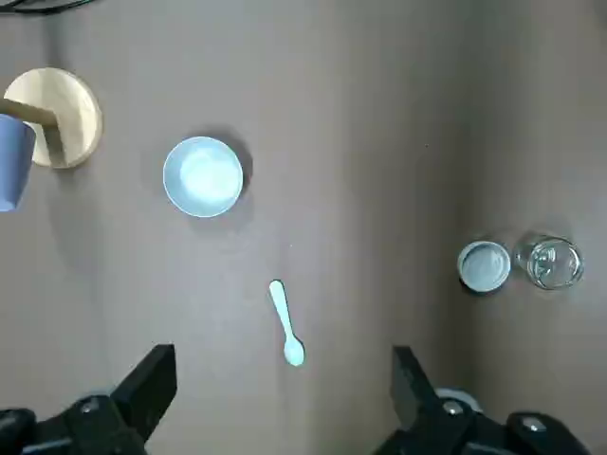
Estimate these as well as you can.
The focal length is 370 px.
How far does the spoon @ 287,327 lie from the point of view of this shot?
0.627 meters
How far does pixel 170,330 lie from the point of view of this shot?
0.627 meters
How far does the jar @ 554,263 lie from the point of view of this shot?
0.589 meters
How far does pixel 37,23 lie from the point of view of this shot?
0.550 meters
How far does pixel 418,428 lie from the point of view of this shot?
0.086 meters
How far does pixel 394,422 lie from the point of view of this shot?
0.657 meters
